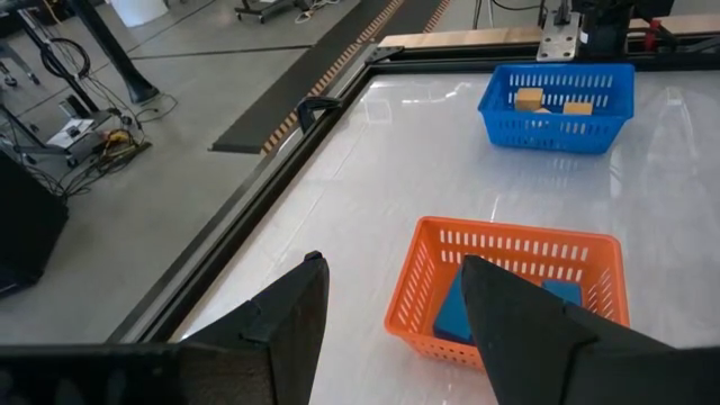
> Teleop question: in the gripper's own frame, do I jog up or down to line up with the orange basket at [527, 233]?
down
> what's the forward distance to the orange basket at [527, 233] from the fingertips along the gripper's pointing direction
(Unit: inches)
about 7.0 inches
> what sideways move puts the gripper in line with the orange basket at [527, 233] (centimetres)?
12.4 centimetres to the right
